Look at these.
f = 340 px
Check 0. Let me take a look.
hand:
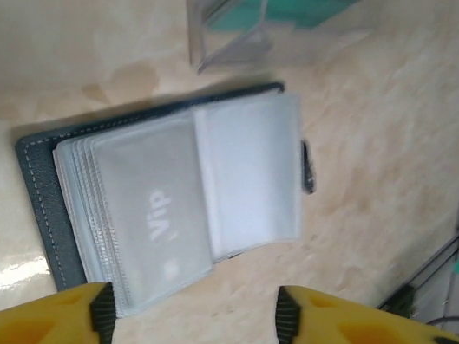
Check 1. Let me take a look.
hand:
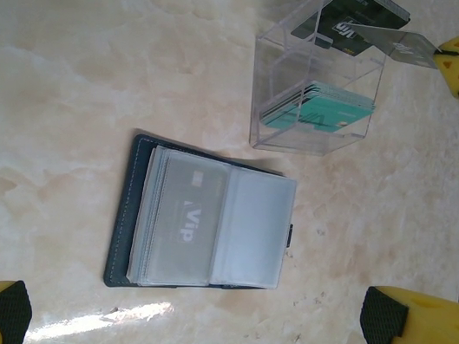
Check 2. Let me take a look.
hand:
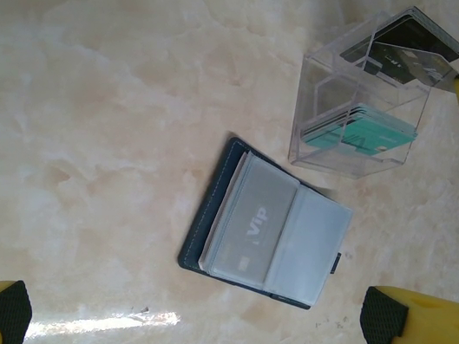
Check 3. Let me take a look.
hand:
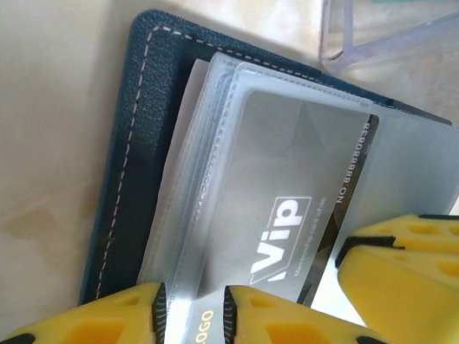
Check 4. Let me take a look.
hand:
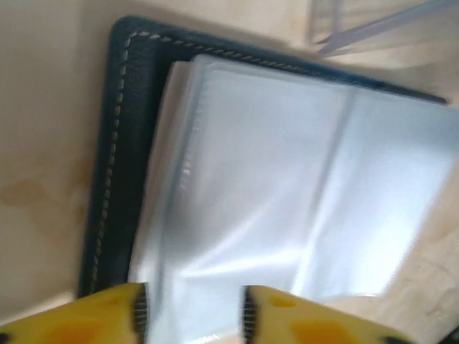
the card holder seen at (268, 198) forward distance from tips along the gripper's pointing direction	23 mm.
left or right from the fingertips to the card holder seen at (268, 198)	Right.
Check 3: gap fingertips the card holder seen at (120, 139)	50 mm.
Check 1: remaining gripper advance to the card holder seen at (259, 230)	166 mm.
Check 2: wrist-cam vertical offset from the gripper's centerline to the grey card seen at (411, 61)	Up 36 mm.
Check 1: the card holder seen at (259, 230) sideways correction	Right 53 mm.
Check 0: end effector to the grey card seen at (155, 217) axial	75 mm.
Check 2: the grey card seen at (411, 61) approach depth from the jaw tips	217 mm.
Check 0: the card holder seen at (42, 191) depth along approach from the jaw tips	54 mm.
